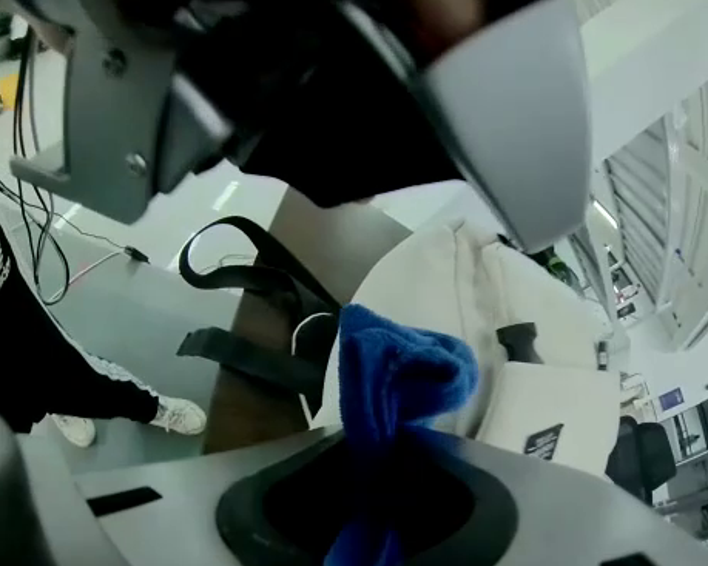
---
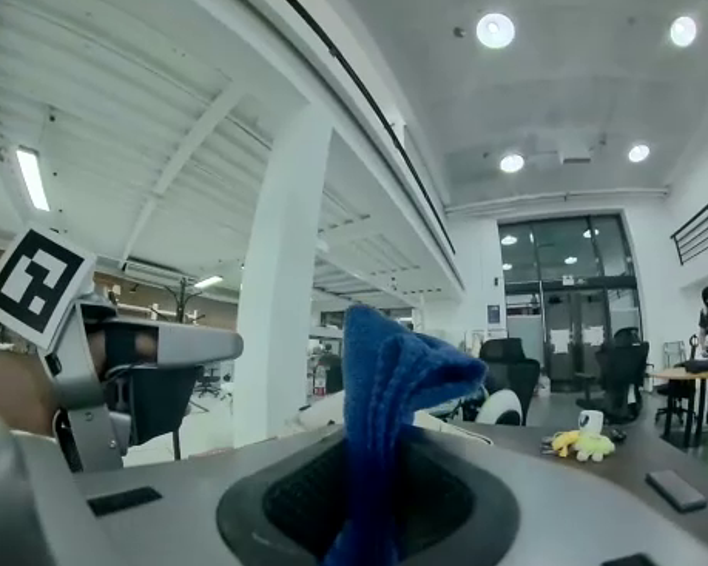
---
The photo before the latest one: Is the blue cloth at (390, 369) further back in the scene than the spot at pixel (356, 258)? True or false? false
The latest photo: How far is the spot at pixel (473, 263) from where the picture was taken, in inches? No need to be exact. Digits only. 219
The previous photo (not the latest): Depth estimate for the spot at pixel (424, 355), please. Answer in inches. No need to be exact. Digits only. 4
